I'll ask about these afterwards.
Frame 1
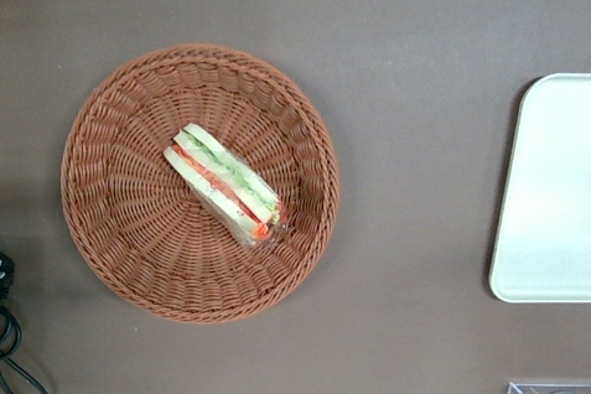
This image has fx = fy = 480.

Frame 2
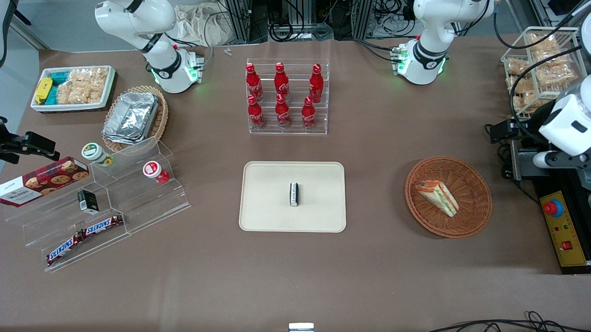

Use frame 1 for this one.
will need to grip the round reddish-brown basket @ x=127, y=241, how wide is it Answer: 289 millimeters
